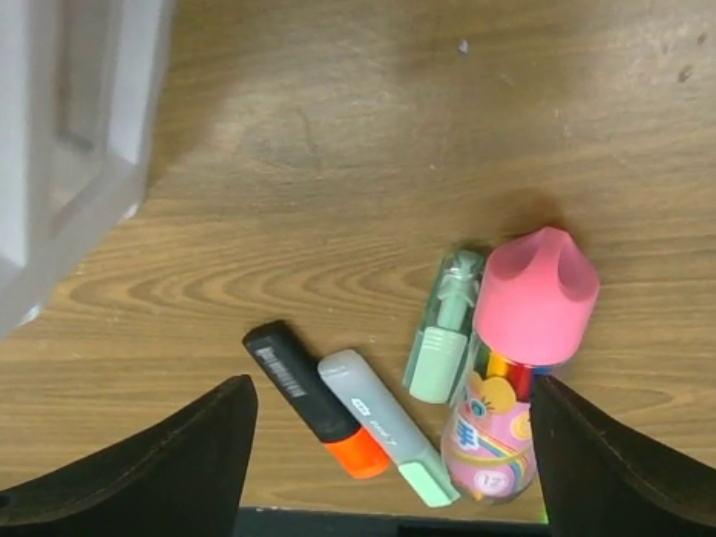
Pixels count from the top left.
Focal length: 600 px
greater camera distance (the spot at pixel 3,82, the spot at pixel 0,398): The spot at pixel 0,398.
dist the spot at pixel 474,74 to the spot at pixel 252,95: 8.0 cm.
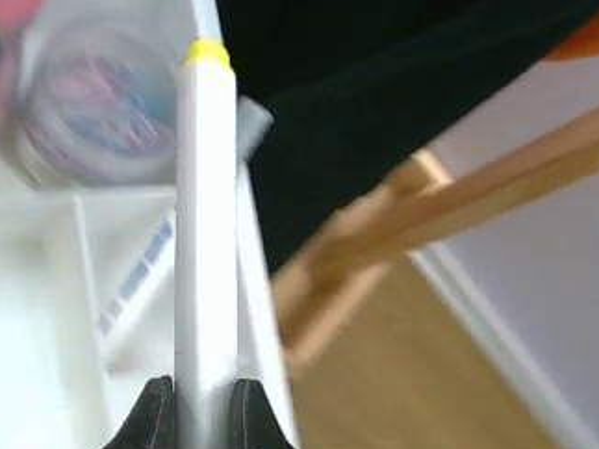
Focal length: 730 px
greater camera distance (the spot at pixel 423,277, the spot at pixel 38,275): The spot at pixel 423,277.
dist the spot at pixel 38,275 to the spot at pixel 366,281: 31.1 cm.
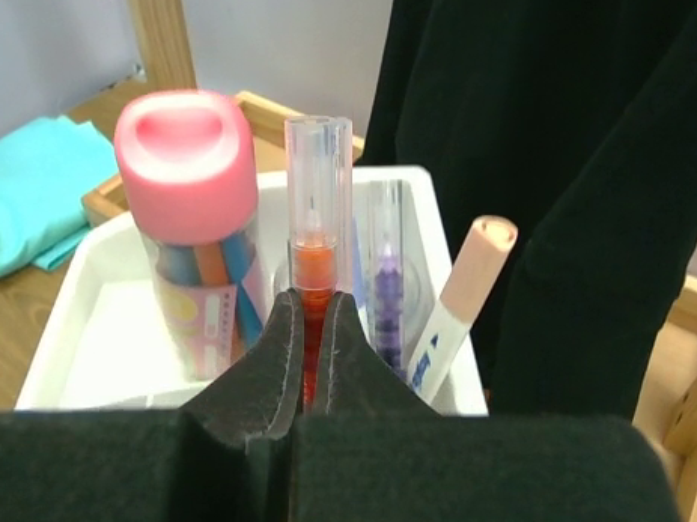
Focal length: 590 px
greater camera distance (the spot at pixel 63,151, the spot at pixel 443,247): The spot at pixel 63,151.
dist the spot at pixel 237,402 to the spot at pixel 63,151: 65.6 cm.
